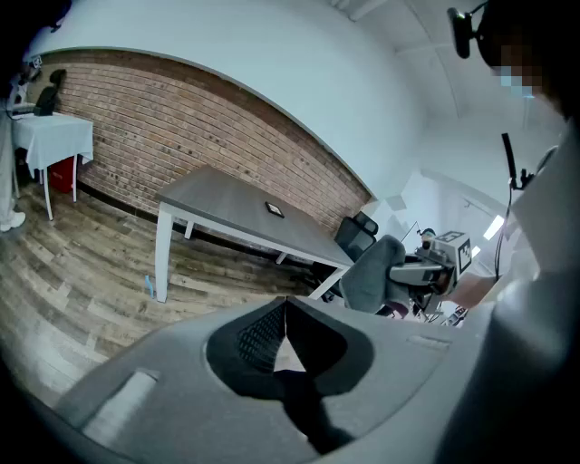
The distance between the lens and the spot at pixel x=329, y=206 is 1.64 m.
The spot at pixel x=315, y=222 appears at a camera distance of 1.45 m.
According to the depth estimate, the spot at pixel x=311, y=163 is 1.29 m from the camera.
